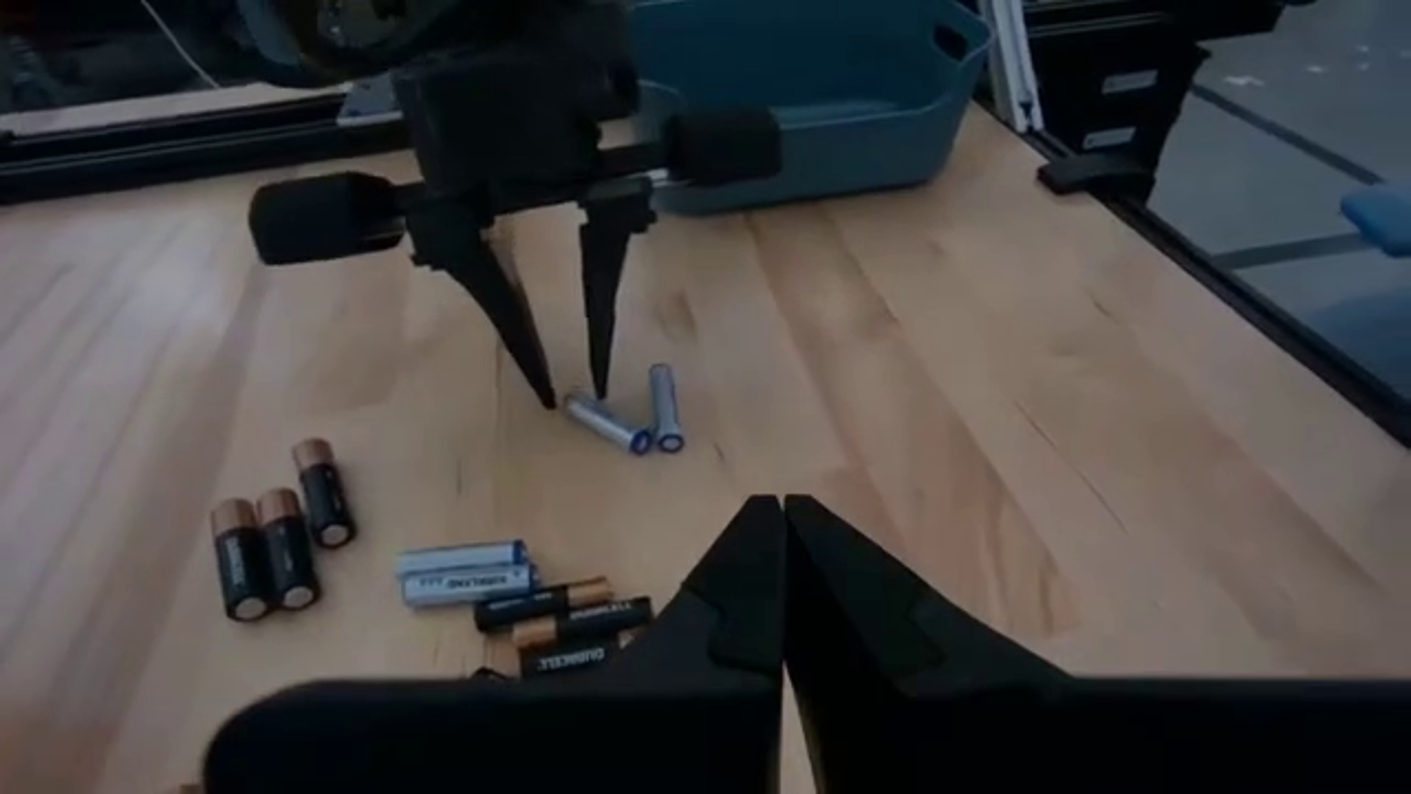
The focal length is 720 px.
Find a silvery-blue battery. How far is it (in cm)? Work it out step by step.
Position in the image: (444, 587)
Endpoints: (405, 592), (536, 579)
Apparent size = √((536 − 405)² + (592 − 579)²) = 132 px
Physical size ≈ 4.3 cm
Distance from the camera = focal length × physical size / apparent size = 720 × 4.3 / 132 = 23.5 cm
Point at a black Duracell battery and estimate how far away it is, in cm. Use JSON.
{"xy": [281, 519], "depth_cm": 24.8}
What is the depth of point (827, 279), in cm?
35.9
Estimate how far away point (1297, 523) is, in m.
0.24
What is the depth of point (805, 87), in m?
0.48
